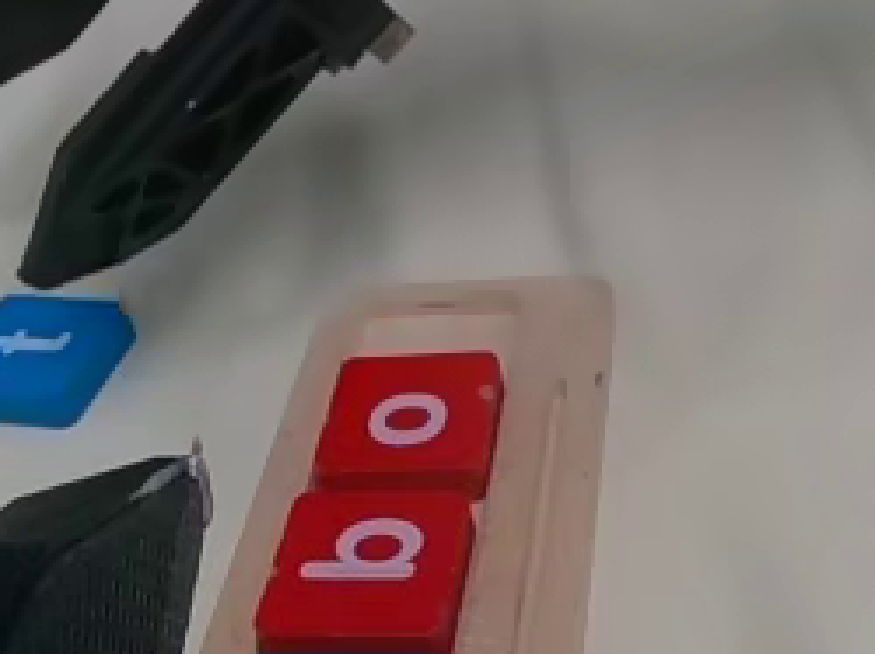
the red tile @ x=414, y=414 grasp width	1.4 inches
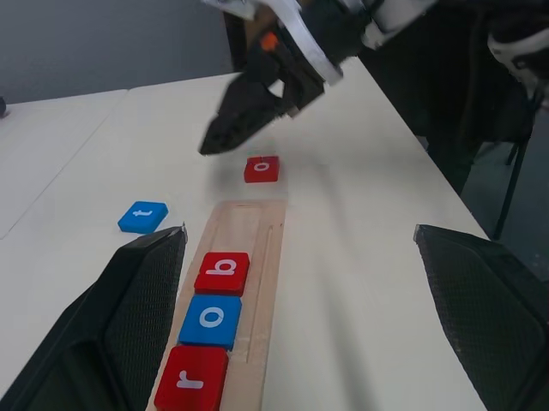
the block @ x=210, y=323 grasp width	1.3 inches
